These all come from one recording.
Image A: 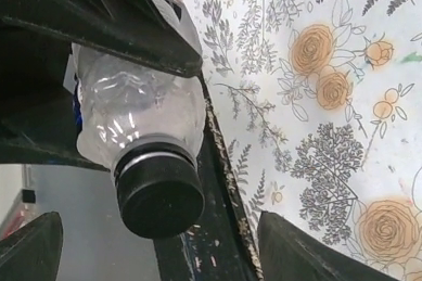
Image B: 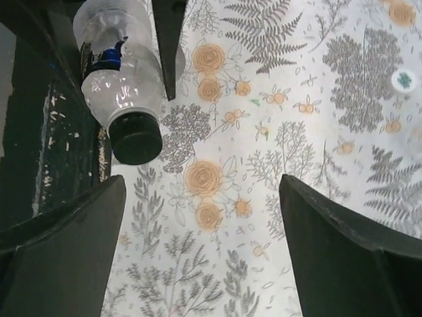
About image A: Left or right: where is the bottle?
left
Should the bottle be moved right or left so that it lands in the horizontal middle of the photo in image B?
right
